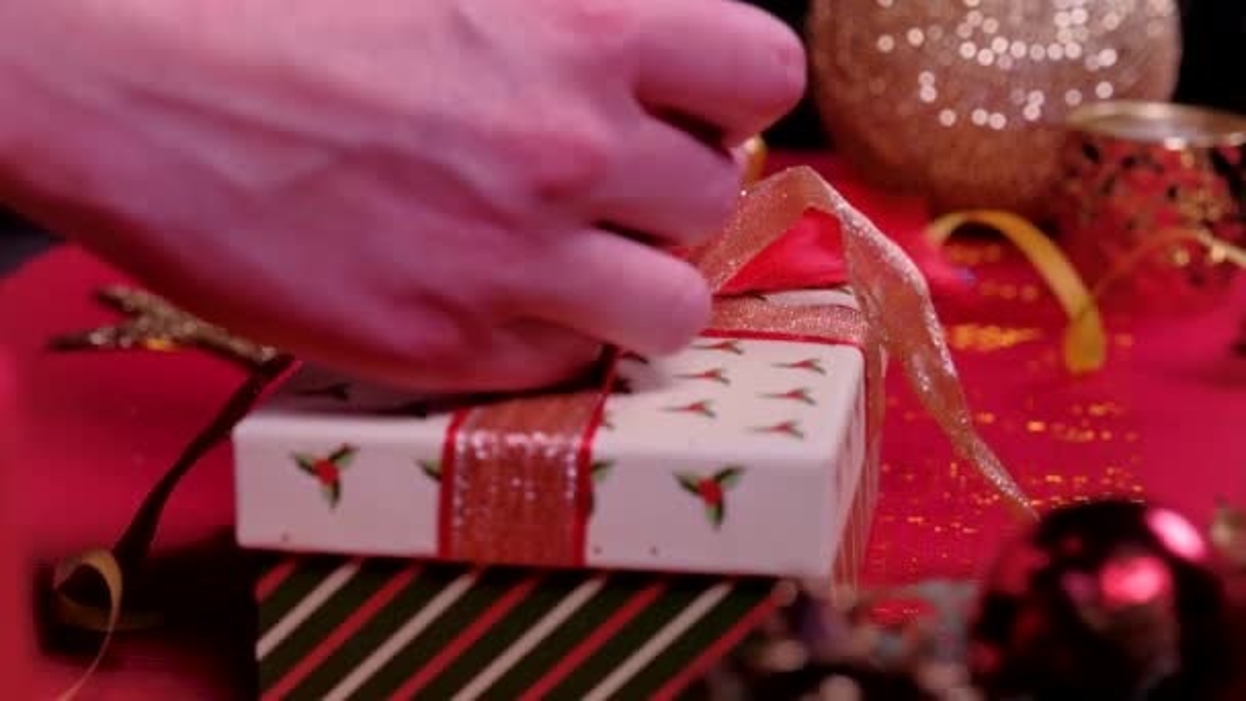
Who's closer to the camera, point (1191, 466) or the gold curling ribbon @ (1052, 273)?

point (1191, 466)

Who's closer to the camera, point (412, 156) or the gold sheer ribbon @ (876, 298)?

point (412, 156)

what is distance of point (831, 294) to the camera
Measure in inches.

approximately 22.1 inches

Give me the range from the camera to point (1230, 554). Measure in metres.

approximately 0.432 metres

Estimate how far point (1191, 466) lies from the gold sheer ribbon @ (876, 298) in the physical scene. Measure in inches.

approximately 3.8 inches

